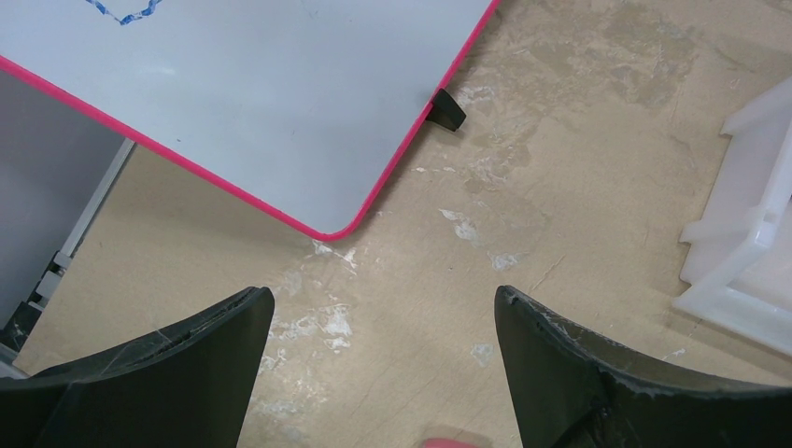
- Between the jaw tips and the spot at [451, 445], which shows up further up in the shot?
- The jaw tips
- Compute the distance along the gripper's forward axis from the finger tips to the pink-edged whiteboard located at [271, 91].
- 14.3 centimetres
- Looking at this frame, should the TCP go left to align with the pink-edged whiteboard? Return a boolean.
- True
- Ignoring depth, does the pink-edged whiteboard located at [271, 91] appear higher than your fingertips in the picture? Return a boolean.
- True
